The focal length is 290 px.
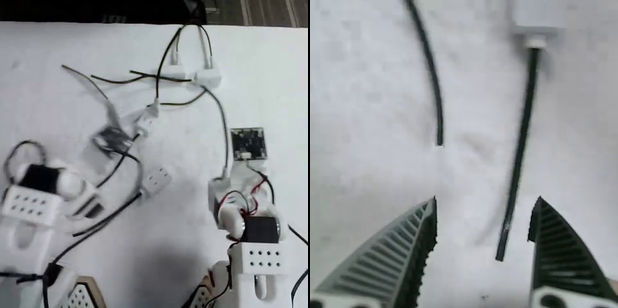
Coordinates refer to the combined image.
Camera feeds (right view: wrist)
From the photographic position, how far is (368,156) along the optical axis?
0.627ft

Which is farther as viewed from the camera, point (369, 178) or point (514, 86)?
point (369, 178)

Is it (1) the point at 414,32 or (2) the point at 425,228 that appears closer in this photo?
(2) the point at 425,228

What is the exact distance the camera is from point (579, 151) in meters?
0.17

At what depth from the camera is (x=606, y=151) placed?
0.17 meters

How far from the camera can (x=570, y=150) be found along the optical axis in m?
0.18

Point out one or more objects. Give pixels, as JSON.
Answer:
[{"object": "black cord", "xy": [521, 128]}]

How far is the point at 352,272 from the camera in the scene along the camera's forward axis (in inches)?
3.26

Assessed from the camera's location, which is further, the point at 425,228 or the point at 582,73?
the point at 582,73

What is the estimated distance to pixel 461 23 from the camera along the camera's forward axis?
16.6 centimetres

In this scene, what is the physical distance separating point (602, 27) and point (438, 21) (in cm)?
9.0

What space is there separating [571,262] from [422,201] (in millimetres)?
121

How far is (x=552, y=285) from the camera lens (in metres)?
0.08

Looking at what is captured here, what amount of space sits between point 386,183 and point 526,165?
0.09 meters

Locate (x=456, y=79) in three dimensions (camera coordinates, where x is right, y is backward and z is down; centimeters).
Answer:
(-0.4, -17.4, -4.4)

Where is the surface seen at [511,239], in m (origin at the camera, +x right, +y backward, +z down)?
(0.031, -0.192, 0.056)

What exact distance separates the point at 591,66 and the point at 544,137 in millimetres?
46

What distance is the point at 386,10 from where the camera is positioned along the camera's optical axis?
0.554 feet
